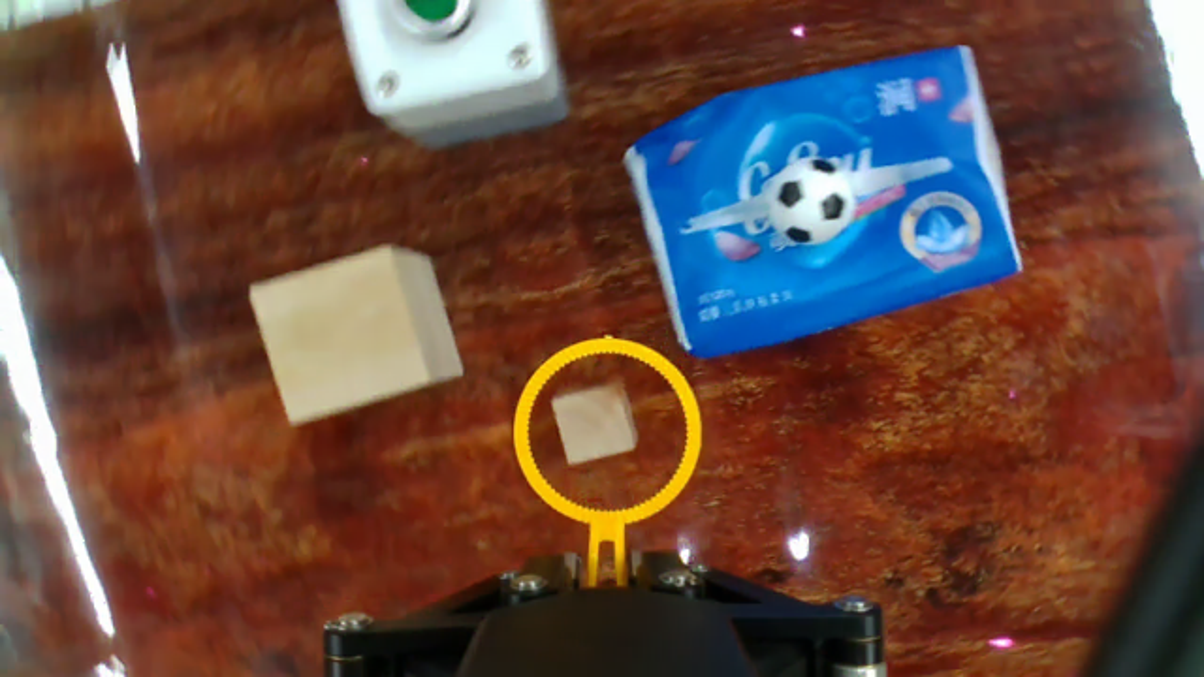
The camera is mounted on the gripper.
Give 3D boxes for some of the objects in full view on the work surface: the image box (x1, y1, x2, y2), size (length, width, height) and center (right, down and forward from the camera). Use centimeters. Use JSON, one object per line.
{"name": "blue tissue pack", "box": [625, 47, 1022, 357], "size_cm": [14.5, 10.3, 5.7], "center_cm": [9.2, -5.7, 36.6]}
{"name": "small wooden cube", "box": [250, 246, 463, 425], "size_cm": [6.6, 6.0, 6.0], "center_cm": [-10.3, -0.2, 37.9]}

